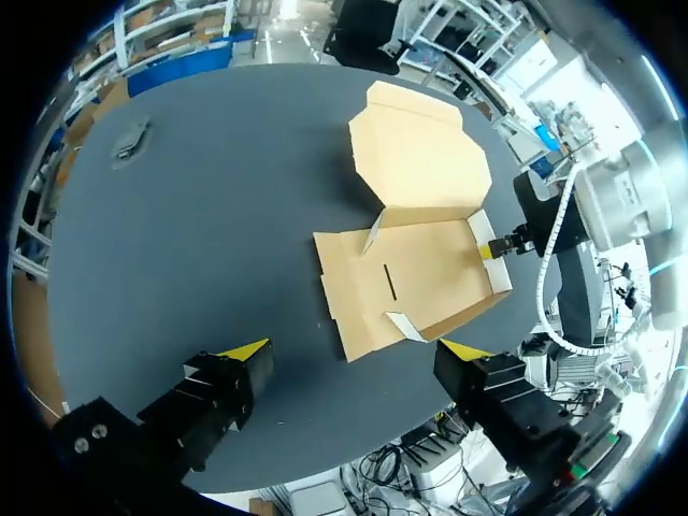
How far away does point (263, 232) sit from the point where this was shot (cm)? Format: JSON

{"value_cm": 23.3}

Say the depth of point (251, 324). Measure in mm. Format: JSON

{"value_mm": 204}

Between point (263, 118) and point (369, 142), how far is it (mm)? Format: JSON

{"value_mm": 185}

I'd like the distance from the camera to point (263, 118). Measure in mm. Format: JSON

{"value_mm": 274}

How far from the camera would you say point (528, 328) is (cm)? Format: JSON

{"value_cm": 36.0}

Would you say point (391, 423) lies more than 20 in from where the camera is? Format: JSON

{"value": false}

